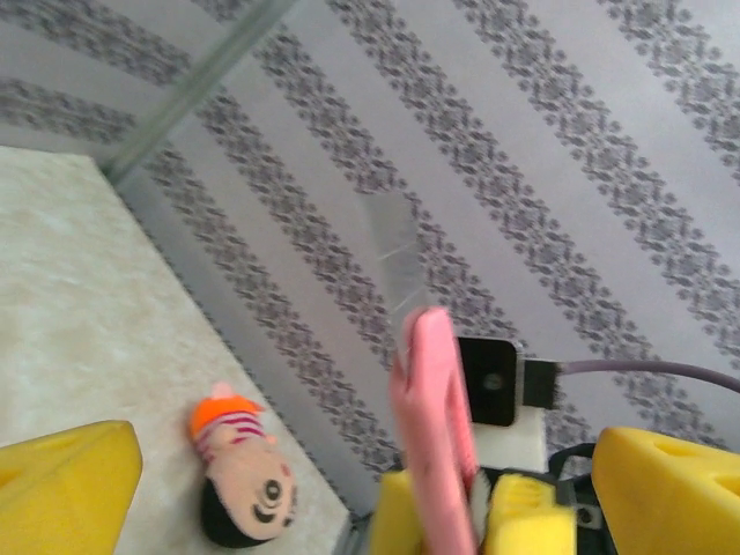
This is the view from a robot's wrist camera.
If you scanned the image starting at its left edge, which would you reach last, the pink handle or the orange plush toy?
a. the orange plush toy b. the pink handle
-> b. the pink handle
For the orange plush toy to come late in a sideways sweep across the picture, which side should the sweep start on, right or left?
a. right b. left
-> a. right
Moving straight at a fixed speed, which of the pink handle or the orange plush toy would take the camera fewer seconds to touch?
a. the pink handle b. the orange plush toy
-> a. the pink handle
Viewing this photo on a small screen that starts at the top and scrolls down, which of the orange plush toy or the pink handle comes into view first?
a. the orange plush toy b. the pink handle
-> b. the pink handle
